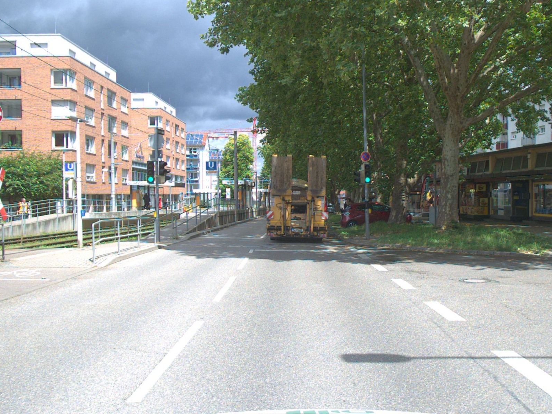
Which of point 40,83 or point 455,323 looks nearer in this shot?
point 455,323

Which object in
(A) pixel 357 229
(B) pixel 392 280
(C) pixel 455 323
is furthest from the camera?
(A) pixel 357 229

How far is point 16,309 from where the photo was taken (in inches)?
330

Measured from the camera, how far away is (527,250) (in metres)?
17.1

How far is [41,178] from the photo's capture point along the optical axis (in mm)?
43540

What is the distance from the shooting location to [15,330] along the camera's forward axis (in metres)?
6.94

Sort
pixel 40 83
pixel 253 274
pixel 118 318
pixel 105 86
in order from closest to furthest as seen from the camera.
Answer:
1. pixel 118 318
2. pixel 253 274
3. pixel 40 83
4. pixel 105 86

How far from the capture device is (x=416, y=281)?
1131 cm

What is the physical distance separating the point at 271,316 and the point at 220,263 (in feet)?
23.3

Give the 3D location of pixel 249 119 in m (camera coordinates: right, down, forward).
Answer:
(-1.38, -4.47, 29.84)

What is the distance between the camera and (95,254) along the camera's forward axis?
52.1ft

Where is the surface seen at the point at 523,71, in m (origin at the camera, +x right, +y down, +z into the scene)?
(8.60, -4.49, 18.95)

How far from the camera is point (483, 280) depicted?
1122 centimetres

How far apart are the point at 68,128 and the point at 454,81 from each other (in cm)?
4196

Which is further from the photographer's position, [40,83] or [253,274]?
[40,83]

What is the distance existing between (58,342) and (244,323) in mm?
2217

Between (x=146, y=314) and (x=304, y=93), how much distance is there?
2325 cm

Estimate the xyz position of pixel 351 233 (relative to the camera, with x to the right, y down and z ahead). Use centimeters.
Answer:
(360, 122, 2659)

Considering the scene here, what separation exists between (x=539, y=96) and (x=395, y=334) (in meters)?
16.0

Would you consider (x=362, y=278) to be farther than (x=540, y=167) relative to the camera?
No

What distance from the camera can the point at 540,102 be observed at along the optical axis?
22.2 m

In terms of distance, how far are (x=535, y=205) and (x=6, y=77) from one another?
161 ft

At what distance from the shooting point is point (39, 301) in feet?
29.6
